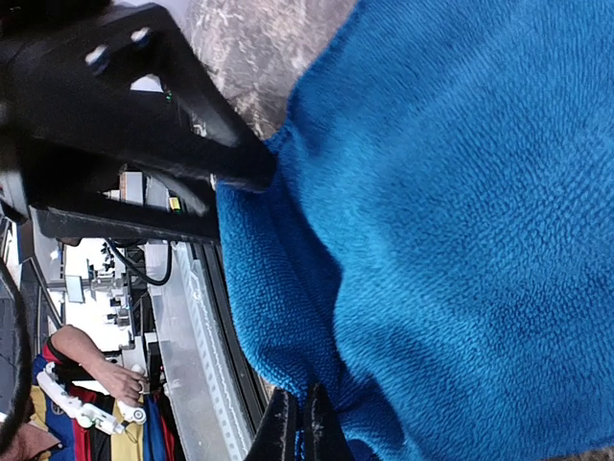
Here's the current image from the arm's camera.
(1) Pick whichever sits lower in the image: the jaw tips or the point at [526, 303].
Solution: the jaw tips
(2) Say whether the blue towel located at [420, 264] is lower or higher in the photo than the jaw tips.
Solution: higher
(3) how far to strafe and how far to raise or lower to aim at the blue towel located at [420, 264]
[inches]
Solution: right by 1.1, up by 2.0
